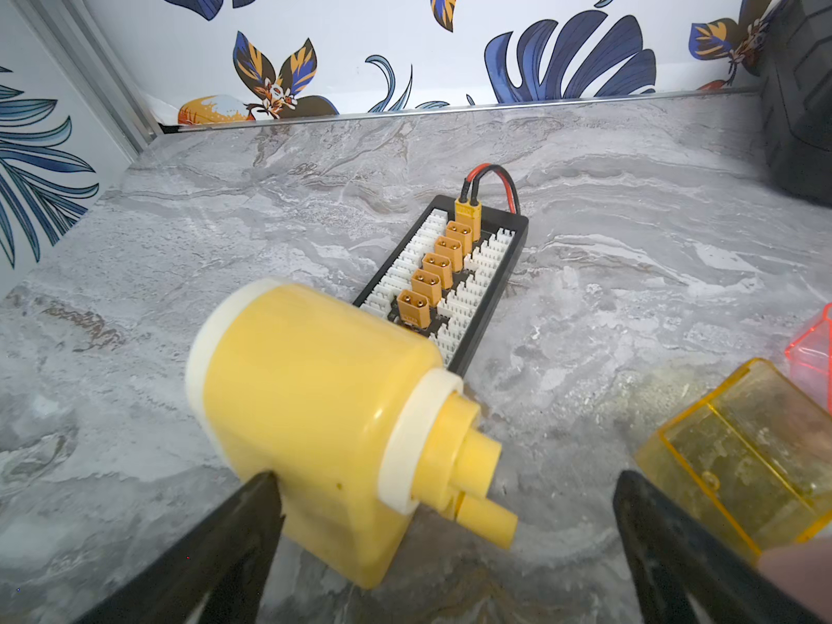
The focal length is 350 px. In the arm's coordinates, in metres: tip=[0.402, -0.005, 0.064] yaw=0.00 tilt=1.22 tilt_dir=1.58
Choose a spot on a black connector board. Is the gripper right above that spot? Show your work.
Black connector board: pixel (460, 317)
Spot straight below the gripper: (449, 492)
Gap right in the image ≈ 0.006 m
Gap up in the image ≈ 0.086 m
Image right, in the arm's axes = (cos(yaw), sin(yaw)) = (cos(0.00), sin(0.00)) = (1.000, 0.000)
Image up, in the arm's axes = (-sin(yaw), cos(yaw)) = (0.000, 1.000)
Move = gap right * image right + gap up * image up = 0.006 * (1.000, 0.000) + 0.086 * (0.000, 1.000) = (0.006, 0.086) m
New position = tip + move = (0.402, -0.005) + (0.006, 0.086) = (0.408, 0.081) m
Length of the move = sqrt(0.006^2 + 0.086^2) = 0.086 m
Lined up (within 0.02 m)? 0.086 >= 0.02, so no
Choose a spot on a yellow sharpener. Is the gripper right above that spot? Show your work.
Yellow sharpener: pixel (325, 397)
Spot straight below the gripper: (449, 492)
Gap right in the image ≈ -0.027 m
Gap up in the image ≈ 0.011 m
Image right, in the arm's axes = (cos(yaw), sin(yaw)) = (cos(0.00), sin(0.00)) = (1.000, 0.000)
Image up, in the arm's axes = (-sin(yaw), cos(yaw)) = (0.000, 1.000)
Move = gap right * image right + gap up * image up = -0.027 * (1.000, 0.000) + 0.011 * (0.000, 1.000) = (-0.027, 0.011) m
New position = tip + move = (0.402, -0.005) + (-0.027, 0.011) = (0.375, 0.006) m
Length of the move = sqrt((-0.027)^2 + 0.011^2) = 0.029 m
Lined up (within 0.02 m)? 0.029 >= 0.02, so no
